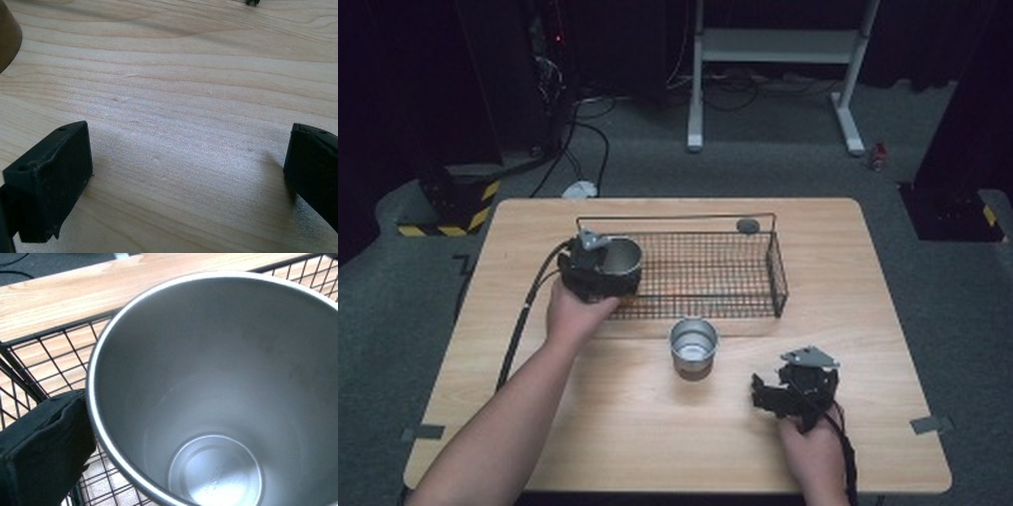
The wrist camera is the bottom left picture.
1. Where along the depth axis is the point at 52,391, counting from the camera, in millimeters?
212 millimeters
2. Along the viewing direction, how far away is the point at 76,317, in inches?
10.2 inches
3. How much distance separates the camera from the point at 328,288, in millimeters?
259 millimeters
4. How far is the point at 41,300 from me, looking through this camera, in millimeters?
276 millimeters
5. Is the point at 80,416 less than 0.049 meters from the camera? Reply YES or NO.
NO
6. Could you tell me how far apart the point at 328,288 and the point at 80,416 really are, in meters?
0.276 meters
